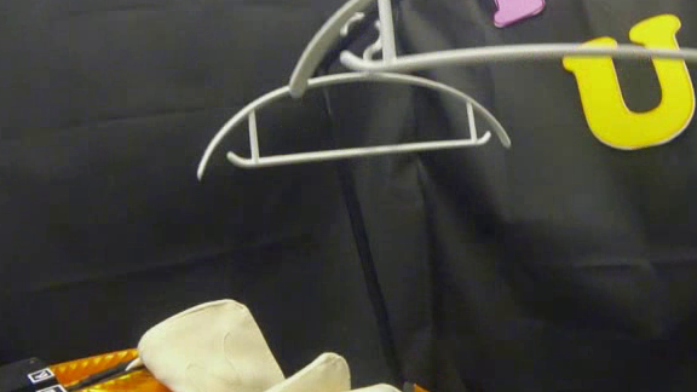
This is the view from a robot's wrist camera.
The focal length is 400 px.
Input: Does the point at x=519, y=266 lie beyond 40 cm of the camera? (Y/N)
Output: Y
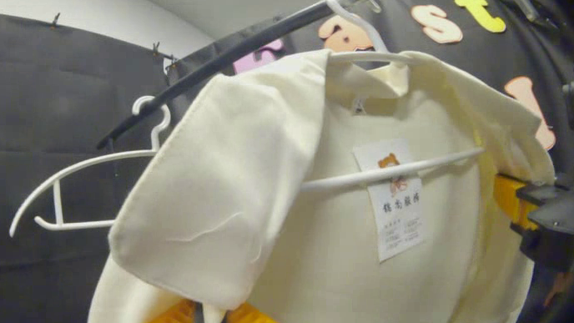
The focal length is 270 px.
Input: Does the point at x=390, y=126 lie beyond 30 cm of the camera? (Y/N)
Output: N
